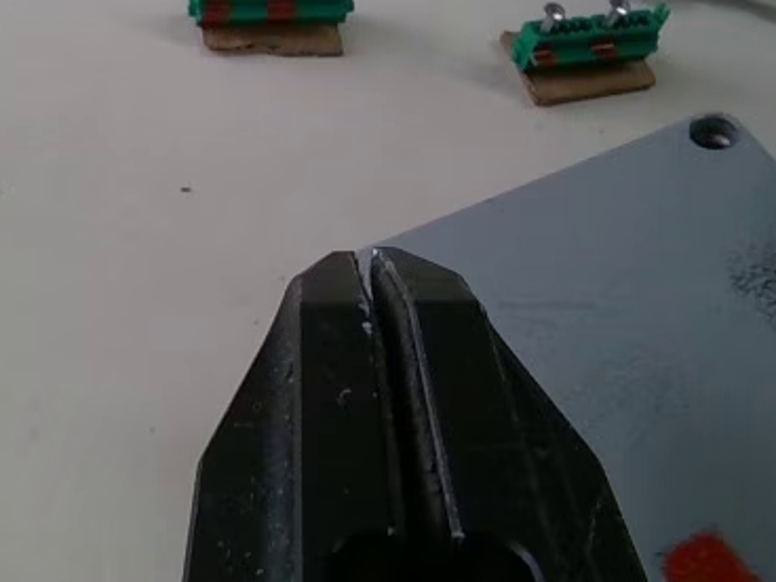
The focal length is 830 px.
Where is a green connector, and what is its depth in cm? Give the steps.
Pixel: (576, 41)
Edges: (513, 49), (658, 30)
Size in the image = sqrt((658 - 513)^2 + (49 - 30)^2) = 146 px
Real size ≈ 4.2 cm
Depth = focal length * real size / size in the image = 830 * 4.2 / 146 = 23.9 cm
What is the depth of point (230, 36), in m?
0.24
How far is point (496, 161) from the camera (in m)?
0.23
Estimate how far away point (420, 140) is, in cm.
22.9
